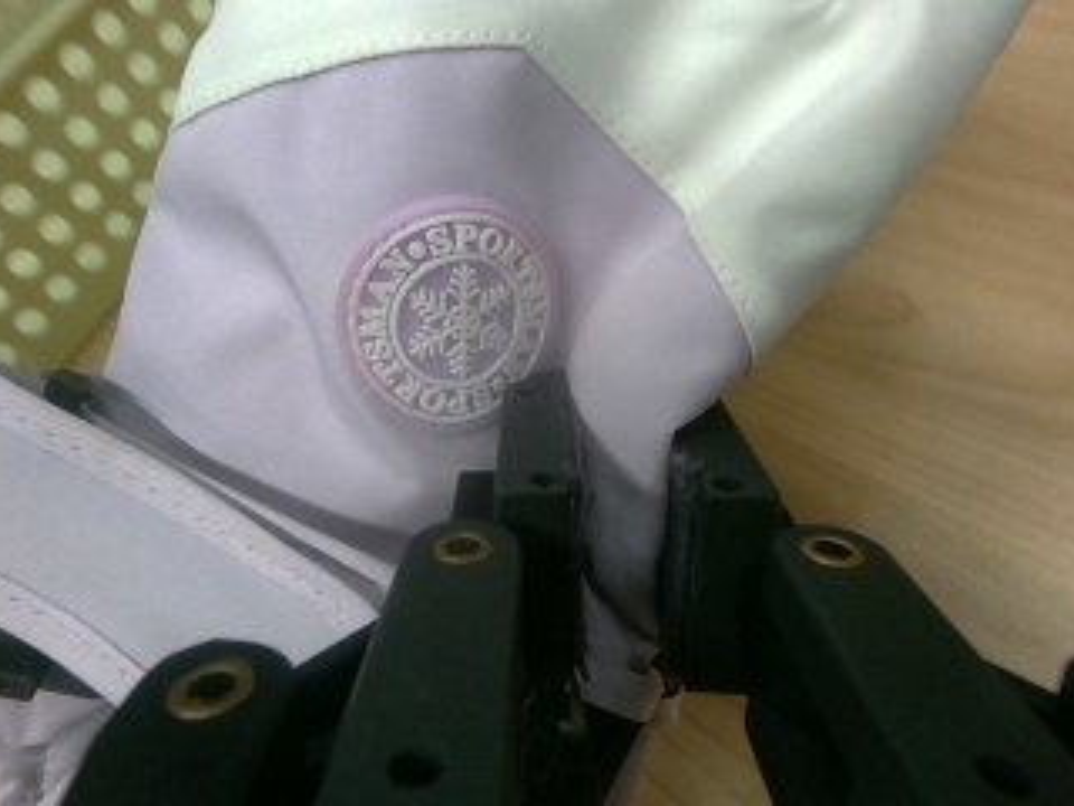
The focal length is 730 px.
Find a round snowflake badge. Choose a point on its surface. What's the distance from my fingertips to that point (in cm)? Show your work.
Where the fingertips would meet: pixel (589, 458), depth ≈ 11.2 cm
Round snowflake badge: pixel (448, 297), depth ≈ 9.2 cm
Ahead = object depth - fingertip depth = 9.2 - 11.2 = -2.0 cm
Right of the fingertips ≈ -1.9 cm
Down from the fingertips ≈ -2.2 cm
Straight-line distance = sqrt(ahead^2 + right^2 + down^2) = sqrt((-2.0)^2 + (-1.9)^2 + (-2.2)^2) = 3.5 cm
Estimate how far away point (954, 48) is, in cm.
8.6
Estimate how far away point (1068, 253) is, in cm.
18.9
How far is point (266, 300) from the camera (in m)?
0.092
